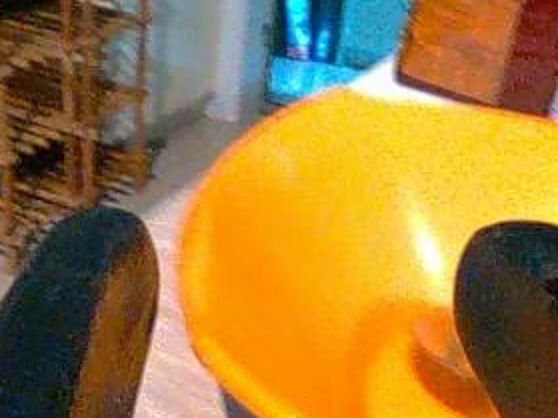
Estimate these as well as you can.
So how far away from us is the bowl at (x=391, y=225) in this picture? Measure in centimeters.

about 24.7 cm

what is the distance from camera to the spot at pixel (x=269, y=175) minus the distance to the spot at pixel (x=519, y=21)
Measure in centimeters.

about -19.3 cm

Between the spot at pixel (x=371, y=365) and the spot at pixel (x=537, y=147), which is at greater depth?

the spot at pixel (x=537, y=147)

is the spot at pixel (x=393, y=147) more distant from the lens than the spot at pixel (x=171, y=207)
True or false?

false

